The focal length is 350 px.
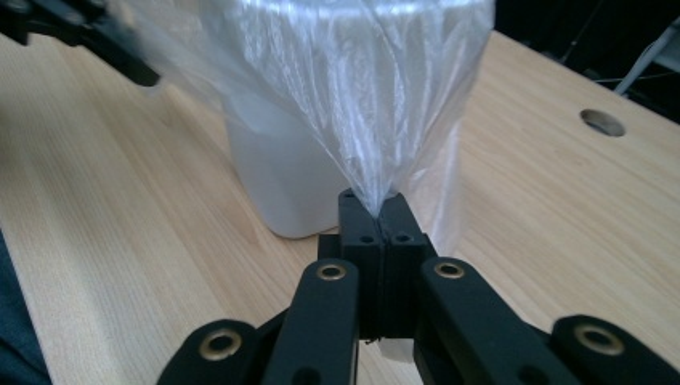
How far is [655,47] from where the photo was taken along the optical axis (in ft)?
4.92

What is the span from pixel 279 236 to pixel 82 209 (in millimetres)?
134

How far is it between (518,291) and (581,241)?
8.3 centimetres

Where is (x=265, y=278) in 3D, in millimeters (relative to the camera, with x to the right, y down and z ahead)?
(-47, 54, 220)

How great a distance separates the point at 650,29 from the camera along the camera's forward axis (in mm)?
1666

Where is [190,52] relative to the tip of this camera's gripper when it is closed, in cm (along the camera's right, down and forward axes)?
(-8.6, -7.9, 6.7)

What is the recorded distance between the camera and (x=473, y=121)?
1.182 ft

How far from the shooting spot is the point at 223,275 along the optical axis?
8.54 inches

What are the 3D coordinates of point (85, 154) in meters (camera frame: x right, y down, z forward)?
(-0.194, -0.029, 0.264)

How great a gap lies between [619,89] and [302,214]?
2.07 m

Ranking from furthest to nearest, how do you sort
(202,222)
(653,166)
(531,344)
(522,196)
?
(653,166) → (522,196) → (202,222) → (531,344)

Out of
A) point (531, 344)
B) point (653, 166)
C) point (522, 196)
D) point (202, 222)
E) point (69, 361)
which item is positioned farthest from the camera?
point (653, 166)

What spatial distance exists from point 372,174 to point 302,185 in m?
0.09

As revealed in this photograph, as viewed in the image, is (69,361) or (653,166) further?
(653,166)

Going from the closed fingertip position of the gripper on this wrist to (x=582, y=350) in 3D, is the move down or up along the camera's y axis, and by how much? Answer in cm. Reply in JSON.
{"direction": "down", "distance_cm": 1.8}

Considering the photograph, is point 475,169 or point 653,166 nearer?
point 475,169

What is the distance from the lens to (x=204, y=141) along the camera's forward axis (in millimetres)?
290

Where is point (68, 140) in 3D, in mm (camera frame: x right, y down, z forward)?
(-213, -41, 272)

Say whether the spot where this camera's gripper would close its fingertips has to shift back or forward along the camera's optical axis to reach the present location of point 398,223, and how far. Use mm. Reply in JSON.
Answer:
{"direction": "back", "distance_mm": 24}

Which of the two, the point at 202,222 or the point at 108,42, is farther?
the point at 202,222

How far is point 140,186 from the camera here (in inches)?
9.93

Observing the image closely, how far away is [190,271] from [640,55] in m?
2.10

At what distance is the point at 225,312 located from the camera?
203 millimetres

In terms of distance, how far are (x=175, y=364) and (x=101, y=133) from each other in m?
0.29

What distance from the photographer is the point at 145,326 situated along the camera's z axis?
0.629 feet

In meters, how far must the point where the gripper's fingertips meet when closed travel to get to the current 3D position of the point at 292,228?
0.12

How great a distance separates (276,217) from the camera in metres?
0.23
